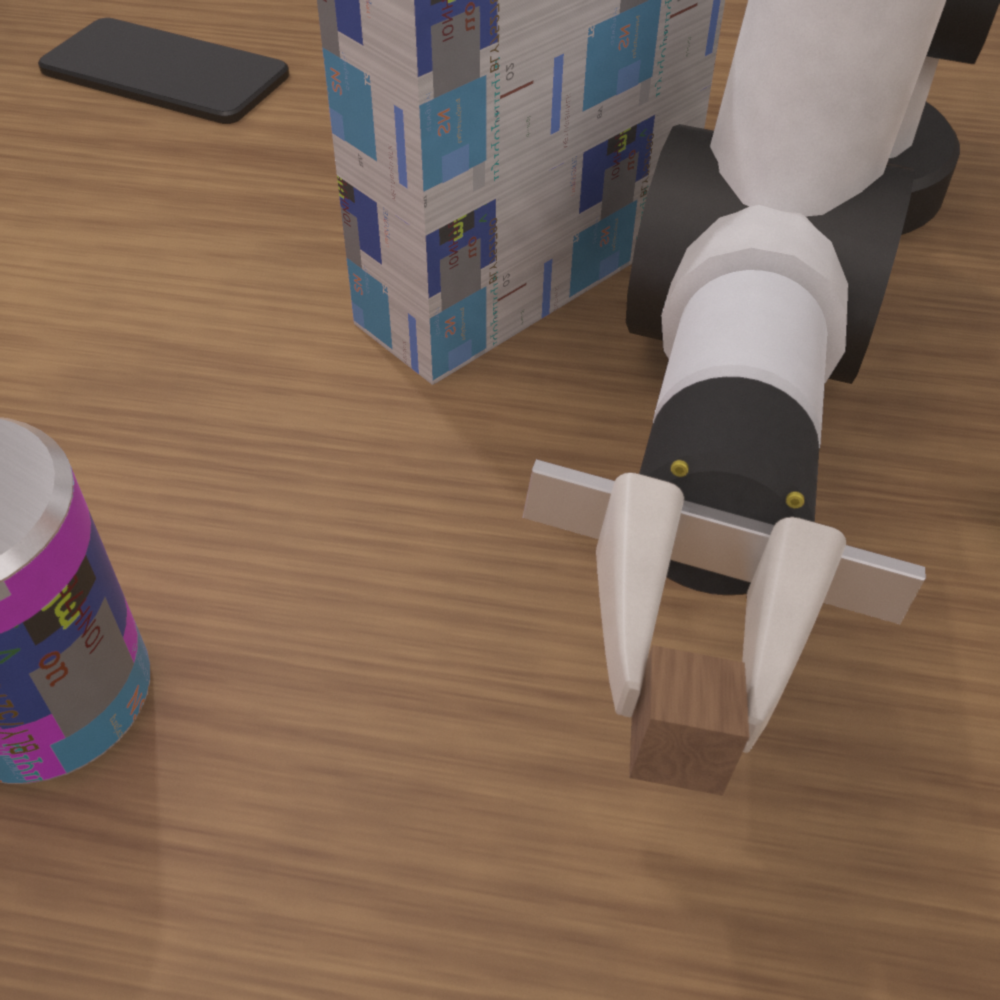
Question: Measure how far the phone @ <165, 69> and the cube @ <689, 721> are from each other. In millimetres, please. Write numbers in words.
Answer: five hundred eighty-four millimetres

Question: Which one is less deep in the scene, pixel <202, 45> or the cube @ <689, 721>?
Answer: the cube @ <689, 721>

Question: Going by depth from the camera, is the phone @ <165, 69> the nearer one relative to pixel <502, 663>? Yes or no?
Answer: no

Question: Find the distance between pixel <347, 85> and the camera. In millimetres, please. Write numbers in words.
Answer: four hundred thirty-six millimetres

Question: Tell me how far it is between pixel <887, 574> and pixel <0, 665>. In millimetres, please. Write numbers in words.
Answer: two hundred sixty millimetres

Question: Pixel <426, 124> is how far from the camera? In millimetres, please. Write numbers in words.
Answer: four hundred sixteen millimetres

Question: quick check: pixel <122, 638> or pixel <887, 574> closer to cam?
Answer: pixel <887, 574>

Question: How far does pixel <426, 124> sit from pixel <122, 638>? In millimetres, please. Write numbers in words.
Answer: two hundred fifteen millimetres

